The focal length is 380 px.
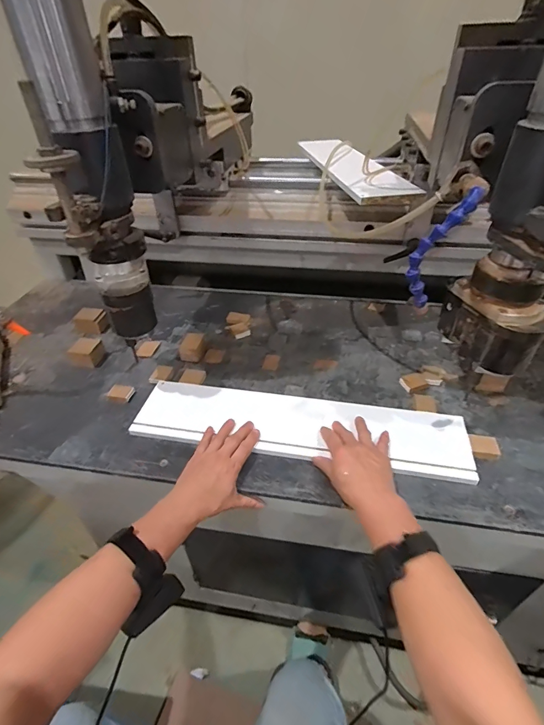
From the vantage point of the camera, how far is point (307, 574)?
109.9 cm

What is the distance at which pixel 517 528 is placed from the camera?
47.5 centimetres

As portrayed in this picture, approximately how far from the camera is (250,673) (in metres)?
0.97

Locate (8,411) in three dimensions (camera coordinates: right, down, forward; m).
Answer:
(-0.452, 0.085, 0.644)

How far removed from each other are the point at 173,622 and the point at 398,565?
0.94 meters

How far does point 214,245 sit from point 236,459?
0.54 meters

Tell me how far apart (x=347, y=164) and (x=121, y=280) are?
57.2 cm

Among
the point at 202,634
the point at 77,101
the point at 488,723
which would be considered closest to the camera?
the point at 488,723

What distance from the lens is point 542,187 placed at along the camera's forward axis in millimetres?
382

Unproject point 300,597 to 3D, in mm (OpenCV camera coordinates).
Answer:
(84, 679, 1085)

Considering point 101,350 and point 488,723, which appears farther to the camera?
point 101,350

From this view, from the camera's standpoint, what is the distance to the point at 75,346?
71.7 cm

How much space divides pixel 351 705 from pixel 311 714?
59.7 centimetres

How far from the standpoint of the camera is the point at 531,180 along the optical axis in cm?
38.5

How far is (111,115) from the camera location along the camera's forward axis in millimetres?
450

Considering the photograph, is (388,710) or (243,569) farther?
(243,569)

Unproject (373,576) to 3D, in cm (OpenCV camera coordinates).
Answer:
(10.9, 23.0, 40.3)

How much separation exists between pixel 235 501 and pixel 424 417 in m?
0.32

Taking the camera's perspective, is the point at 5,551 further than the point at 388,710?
Yes

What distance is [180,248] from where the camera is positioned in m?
0.88

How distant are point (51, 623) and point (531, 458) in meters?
0.63

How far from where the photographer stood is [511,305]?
46.4 cm

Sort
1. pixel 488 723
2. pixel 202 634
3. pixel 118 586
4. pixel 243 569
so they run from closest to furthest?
pixel 488 723, pixel 118 586, pixel 202 634, pixel 243 569
